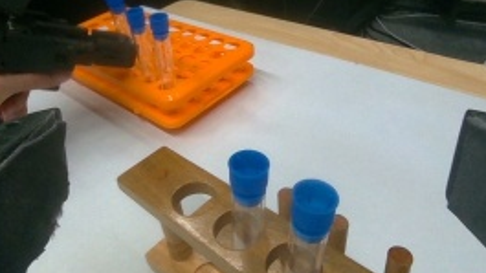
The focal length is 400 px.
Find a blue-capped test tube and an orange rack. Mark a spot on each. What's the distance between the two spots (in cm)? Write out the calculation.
Blue-capped test tube: pixel (314, 196), depth ≈ 14.1 cm
Orange rack: pixel (211, 55), depth ≈ 40.8 cm
Difference across the image ≈ 9.1 cm
Depth difference = 40.8 - 14.1 = 26.7 cm
Straight-line distance = √(difference across the image² + depth difference²) = √(9.1² + 26.7²) = 28.2 cm
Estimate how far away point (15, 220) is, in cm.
6.9
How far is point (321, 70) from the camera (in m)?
0.441
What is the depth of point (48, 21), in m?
0.362
